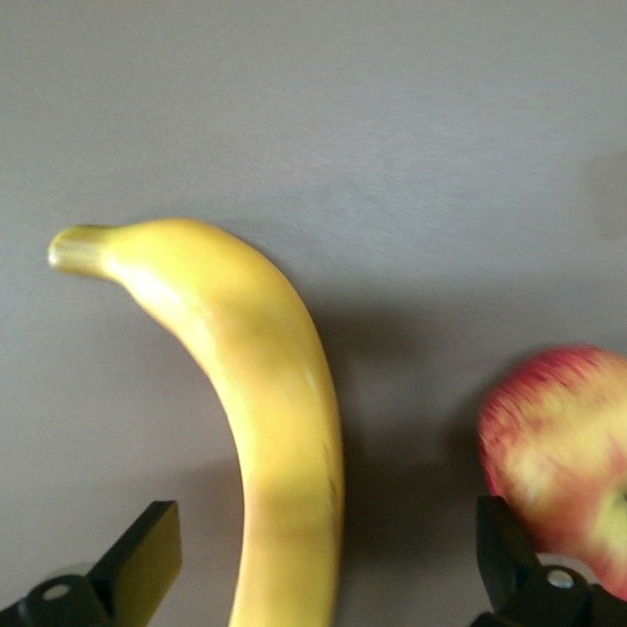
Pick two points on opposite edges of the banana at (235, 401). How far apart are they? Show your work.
Actual size ≈ 14.6 cm
Opposite edges: (146, 223), (335, 601)
Size in the image = √((335 - 146)² + (601 - 223)²) = 423 px
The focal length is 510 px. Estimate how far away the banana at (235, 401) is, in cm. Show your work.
Distance from the camera = focal length × actual size / size in the image = 510 × 14.6 / 423 = 17.6 cm
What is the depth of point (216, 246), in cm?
17.0
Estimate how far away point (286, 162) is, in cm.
17.9
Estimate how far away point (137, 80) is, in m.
0.177
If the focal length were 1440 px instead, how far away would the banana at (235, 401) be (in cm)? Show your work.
Distance from the camera = focal length × actual size / size in the image = 1440 × 14.6 / 423 = 49.7 cm
